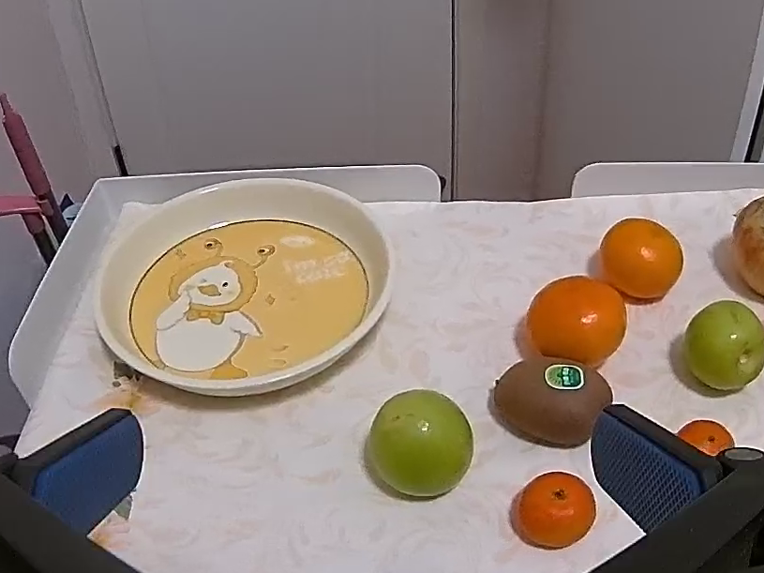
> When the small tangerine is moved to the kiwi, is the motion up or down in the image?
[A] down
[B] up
[B]
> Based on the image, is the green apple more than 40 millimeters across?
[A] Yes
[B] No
[A]
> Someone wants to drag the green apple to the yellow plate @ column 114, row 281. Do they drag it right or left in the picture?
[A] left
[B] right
[A]
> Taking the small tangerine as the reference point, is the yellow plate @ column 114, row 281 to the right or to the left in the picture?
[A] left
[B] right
[A]
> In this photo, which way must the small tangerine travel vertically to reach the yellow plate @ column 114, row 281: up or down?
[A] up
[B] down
[A]
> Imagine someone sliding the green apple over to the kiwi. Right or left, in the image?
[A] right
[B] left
[A]
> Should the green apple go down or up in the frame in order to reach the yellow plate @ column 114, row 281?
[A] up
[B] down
[A]
